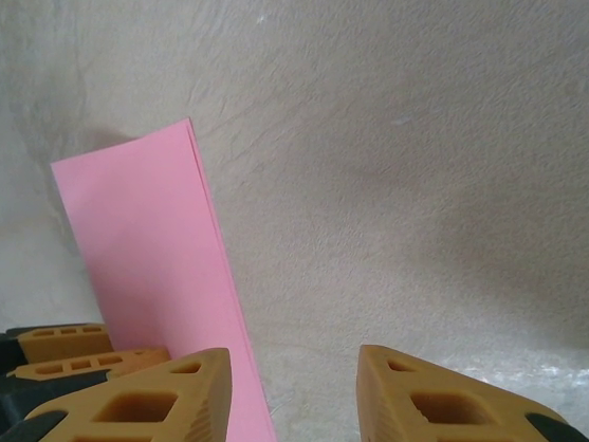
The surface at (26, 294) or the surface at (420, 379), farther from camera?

surface at (26, 294)

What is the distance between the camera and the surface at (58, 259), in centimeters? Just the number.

28.8

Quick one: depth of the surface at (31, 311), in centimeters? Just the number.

37.0

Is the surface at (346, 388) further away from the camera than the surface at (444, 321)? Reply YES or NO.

YES

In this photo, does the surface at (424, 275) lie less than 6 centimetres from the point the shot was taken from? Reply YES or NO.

NO

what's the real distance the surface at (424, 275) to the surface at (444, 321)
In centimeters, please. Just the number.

1.4

